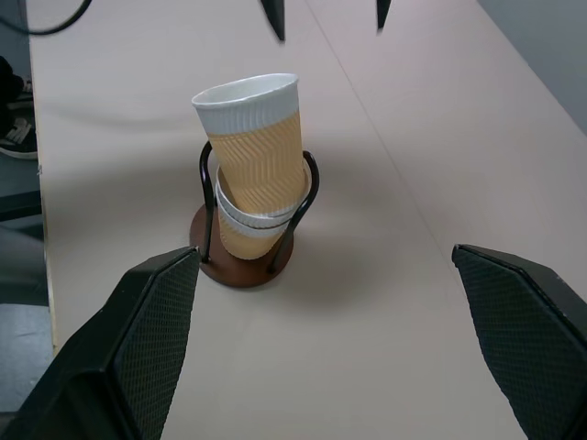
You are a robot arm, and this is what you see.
lens-to-tan paper cup at (249, 225) distance (cm): 27
lens-to-spot at pixel (49, 151) distance (cm): 36
lens-to-spot at pixel (274, 263) distance (cm): 34
lens-to-spot at pixel (354, 300) distance (cm): 36
lens-to-spot at pixel (252, 288) distance (cm): 35
lens-to-spot at pixel (507, 385) distance (cm): 8
farther from camera (the spot at pixel (158, 366) vs the spot at pixel (355, 245)): spot at pixel (355, 245)
point-to-point distance the tan paper cup at (249, 225)–the spot at pixel (158, 366) (cm): 20
